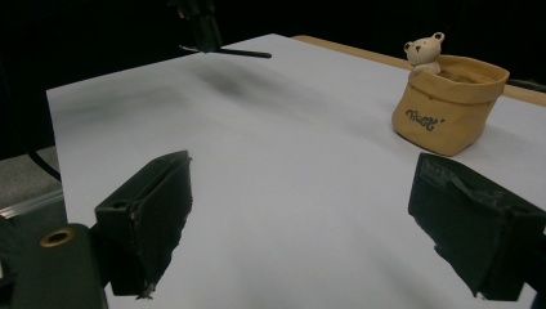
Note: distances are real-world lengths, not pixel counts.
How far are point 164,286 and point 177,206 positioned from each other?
0.136 m

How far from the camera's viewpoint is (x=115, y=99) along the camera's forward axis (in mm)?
444

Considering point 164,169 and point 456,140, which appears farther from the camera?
point 456,140

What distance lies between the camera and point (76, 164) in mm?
311

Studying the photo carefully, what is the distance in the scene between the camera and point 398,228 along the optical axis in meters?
0.213

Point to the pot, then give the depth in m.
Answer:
[450,102], 0.248 m

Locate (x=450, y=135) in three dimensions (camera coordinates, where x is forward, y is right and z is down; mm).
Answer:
(263, 168, -17)

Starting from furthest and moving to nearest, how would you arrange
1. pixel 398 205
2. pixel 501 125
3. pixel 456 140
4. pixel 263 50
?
pixel 263 50, pixel 501 125, pixel 456 140, pixel 398 205

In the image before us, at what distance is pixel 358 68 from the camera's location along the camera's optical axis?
1.586 ft

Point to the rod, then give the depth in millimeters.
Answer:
(224,52), 379 millimeters

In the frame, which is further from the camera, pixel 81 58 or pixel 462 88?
pixel 81 58

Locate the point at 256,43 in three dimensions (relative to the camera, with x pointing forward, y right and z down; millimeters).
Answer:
(650, -36, -259)

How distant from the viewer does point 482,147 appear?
286 millimetres

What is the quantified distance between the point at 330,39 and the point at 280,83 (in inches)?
52.67

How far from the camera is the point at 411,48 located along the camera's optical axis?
26.3 cm

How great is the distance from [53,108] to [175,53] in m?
0.868

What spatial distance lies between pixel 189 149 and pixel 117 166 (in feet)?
0.255

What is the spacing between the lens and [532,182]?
0.243 m

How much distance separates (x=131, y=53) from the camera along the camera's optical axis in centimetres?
113.9
